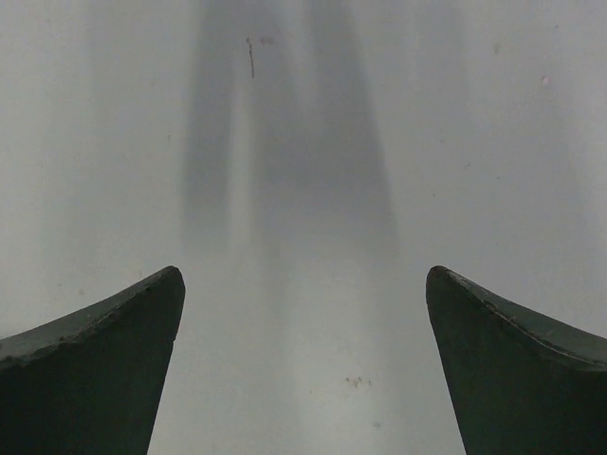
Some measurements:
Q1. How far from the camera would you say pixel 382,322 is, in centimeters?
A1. ~20.2cm

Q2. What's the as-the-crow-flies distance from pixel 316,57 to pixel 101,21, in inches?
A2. ~5.1in

